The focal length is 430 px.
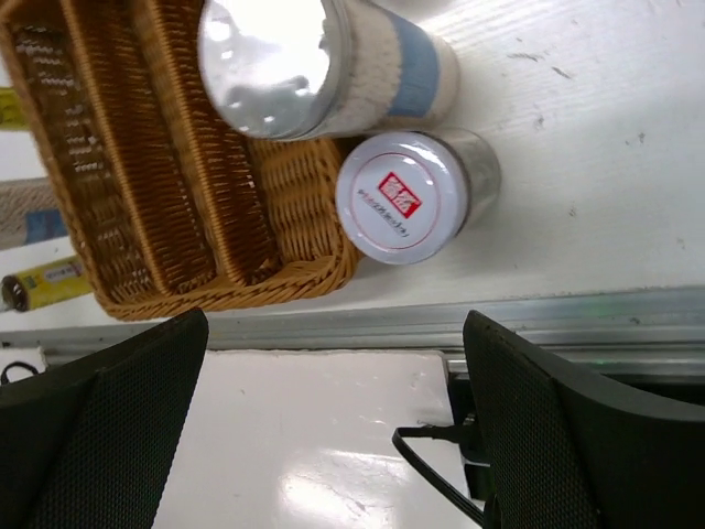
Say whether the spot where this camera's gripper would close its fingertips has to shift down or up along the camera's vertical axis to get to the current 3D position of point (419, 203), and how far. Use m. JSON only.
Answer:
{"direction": "up", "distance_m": 0.046}

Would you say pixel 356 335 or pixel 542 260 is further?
pixel 356 335

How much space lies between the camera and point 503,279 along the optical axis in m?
0.278

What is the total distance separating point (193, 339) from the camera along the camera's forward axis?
0.450 feet

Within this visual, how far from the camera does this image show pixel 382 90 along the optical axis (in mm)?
173

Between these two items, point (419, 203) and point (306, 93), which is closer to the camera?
point (306, 93)

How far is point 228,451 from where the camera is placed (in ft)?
1.543

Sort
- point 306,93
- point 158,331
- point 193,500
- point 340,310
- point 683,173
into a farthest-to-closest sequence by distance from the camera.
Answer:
point 193,500 → point 340,310 → point 683,173 → point 306,93 → point 158,331

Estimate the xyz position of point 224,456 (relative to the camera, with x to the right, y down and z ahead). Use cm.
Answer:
(-14.3, 20.6, 47.6)

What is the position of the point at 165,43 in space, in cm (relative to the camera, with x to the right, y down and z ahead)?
(-12.2, -14.9, 27.9)

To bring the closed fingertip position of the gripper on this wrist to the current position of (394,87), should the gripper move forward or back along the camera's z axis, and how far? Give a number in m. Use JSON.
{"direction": "forward", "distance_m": 0.032}

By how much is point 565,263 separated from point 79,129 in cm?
42.8

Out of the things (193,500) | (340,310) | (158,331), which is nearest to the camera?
(158,331)

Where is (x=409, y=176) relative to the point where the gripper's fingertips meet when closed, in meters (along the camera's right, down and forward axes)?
(0.031, -0.058, 0.039)

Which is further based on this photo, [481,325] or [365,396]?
[365,396]

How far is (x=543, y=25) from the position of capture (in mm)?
228

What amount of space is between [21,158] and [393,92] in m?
0.527

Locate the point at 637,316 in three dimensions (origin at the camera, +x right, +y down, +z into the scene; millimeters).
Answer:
(165, 27, 248)

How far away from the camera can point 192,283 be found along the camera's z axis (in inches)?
14.55

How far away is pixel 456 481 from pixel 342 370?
0.408 ft

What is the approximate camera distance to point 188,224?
14.80 inches

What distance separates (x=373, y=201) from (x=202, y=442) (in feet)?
1.349

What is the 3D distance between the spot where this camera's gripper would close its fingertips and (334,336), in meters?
0.213

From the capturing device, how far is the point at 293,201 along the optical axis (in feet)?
1.070

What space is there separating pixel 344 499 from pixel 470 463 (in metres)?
0.142

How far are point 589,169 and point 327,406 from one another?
27.1 centimetres

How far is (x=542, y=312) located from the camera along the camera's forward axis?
0.273m
